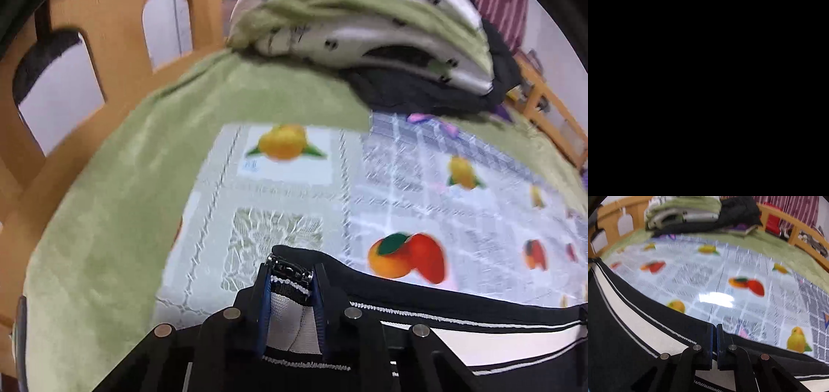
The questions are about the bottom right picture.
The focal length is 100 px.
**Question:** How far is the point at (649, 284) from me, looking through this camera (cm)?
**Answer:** 20.4

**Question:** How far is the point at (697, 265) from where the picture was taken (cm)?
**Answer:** 25.1

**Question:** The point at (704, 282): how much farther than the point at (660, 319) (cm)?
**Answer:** 6.7

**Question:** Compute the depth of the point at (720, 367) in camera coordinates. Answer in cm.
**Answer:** 6.3

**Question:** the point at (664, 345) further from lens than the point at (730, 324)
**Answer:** Nope

